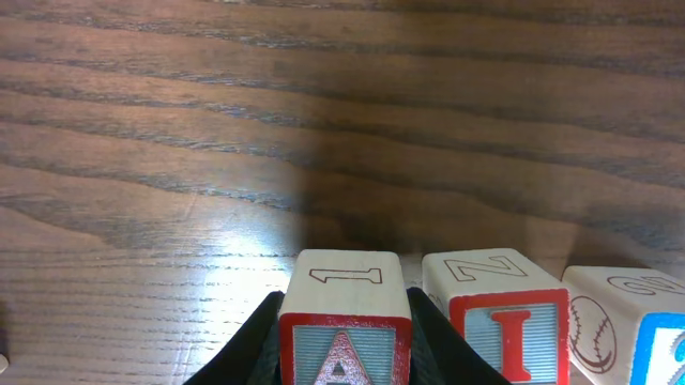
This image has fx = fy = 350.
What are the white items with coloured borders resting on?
A brown wooden surface
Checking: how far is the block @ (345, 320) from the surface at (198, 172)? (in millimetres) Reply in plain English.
Close to 69 millimetres.
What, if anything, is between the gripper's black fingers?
A white toy block with a red-framed letter A is between them.
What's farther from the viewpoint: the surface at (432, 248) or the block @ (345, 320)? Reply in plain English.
My answer is the surface at (432, 248).
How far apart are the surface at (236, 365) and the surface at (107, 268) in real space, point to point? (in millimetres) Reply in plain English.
Best guess: 83 millimetres.
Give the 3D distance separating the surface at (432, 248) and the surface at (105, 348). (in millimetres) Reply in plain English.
Estimated: 120 millimetres.
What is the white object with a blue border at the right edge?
A toy block
